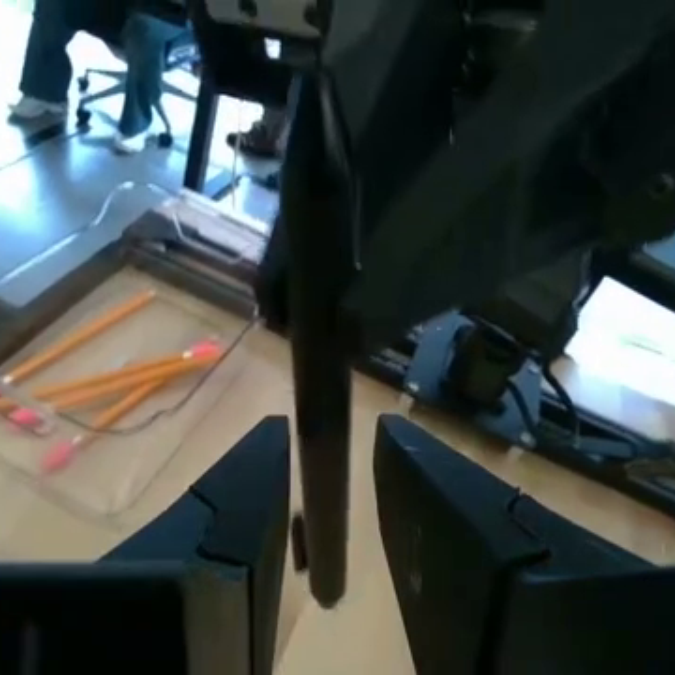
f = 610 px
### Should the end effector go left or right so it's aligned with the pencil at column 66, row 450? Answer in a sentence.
To line up with the pencil at column 66, row 450, the gripper must shift left.

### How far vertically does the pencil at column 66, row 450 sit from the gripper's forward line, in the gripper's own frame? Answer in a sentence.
In end-effector coordinates, the vertical delta from the gripper's pointing axis to the pencil at column 66, row 450 is 6.5 in down.

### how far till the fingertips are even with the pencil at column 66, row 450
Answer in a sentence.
Along the tool axis, the pencil at column 66, row 450 sits beyond the tool tip by 11.3 in.

